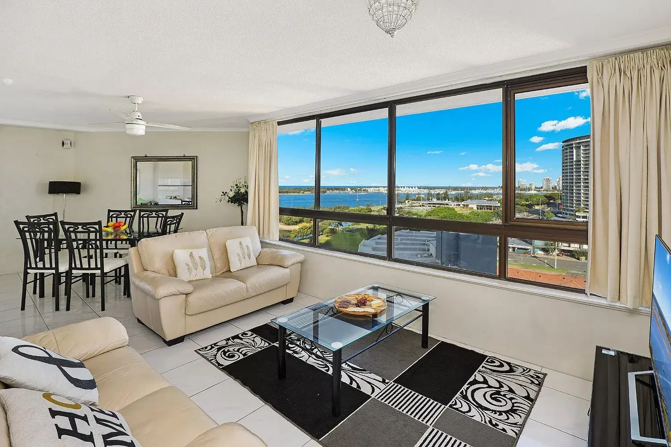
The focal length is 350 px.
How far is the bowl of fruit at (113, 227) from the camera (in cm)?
475.4
